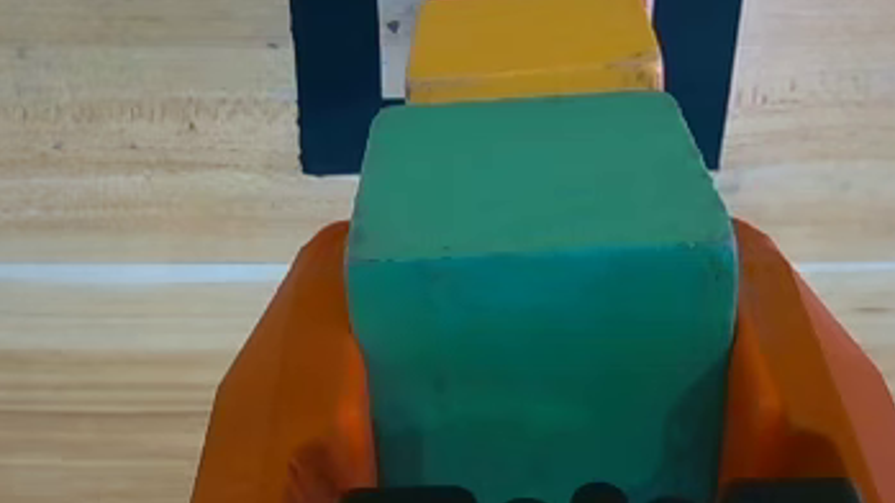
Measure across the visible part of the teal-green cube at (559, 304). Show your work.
Real span: about 4.2 cm
Opposite edges: (351, 317), (738, 293)
Span in pixels = sqrt((738 - 351)^2 + (317 - 293)^2) = 388 px
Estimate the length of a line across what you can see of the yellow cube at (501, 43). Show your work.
Real span: about 3.7 cm
Opposite edges: (413, 50), (651, 33)
Span in pixels = sqrt((651 - 413)^2 + (50 - 33)^2) = 239 px
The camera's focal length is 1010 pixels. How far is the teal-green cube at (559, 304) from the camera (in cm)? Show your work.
Depth = focal length * real span / span in pixels = 1010 * 4.2 / 388 = 10.9 cm
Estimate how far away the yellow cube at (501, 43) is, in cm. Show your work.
Depth = focal length * real span / span in pixels = 1010 * 3.7 / 239 = 15.6 cm
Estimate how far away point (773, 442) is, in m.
0.101
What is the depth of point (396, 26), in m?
0.229
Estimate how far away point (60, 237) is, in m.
0.259
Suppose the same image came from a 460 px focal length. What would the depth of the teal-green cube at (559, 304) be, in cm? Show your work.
Depth = focal length * real span / span in pixels = 460 * 4.2 / 388 = 5.0 cm
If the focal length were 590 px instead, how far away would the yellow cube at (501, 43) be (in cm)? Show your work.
Depth = focal length * real span / span in pixels = 590 * 3.7 / 239 = 9.1 cm
